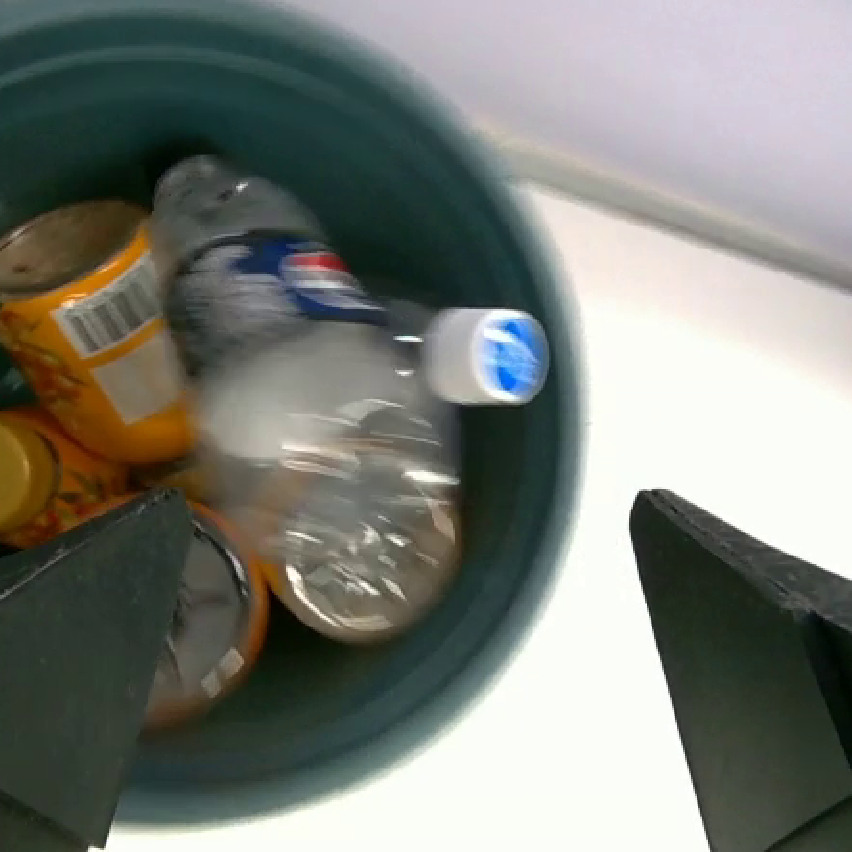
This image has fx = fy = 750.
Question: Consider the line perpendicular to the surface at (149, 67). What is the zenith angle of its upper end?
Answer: 60°

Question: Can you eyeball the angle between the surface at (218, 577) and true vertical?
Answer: 80°

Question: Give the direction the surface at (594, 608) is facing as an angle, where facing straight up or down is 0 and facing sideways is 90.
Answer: 0°

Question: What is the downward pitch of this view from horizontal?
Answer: 61°

